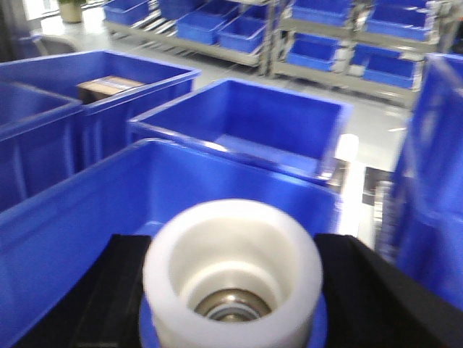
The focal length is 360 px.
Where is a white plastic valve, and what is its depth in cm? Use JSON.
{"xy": [240, 251], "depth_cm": 11.4}
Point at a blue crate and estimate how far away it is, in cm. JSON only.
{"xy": [277, 130], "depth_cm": 96.4}
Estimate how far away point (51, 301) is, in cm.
42.8
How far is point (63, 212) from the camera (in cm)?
42.4
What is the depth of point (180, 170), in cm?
59.3
